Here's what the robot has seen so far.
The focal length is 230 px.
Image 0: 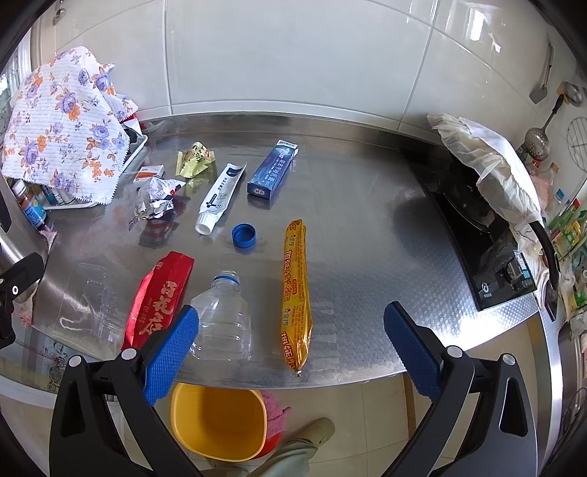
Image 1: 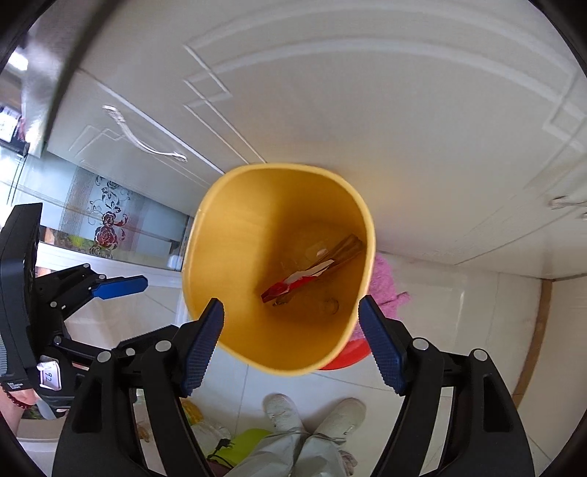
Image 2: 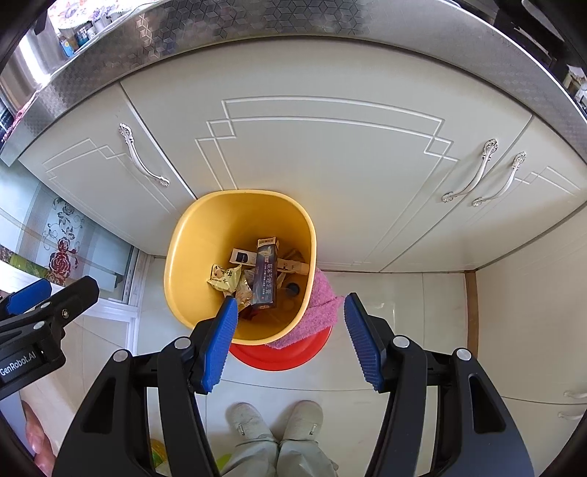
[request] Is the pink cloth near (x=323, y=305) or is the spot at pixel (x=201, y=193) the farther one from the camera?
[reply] the pink cloth near (x=323, y=305)
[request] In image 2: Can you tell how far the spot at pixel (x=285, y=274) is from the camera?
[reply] 47.1 centimetres
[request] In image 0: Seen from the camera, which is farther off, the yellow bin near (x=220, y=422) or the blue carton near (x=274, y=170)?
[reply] the yellow bin
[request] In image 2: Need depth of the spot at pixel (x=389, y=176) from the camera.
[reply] 25.7 centimetres
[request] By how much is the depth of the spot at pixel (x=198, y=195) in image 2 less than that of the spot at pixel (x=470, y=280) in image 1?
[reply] 16.0 centimetres
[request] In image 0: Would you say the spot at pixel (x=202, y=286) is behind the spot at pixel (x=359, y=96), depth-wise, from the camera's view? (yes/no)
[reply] no
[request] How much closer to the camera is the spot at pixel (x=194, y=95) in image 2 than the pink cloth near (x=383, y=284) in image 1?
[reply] 23.1 centimetres
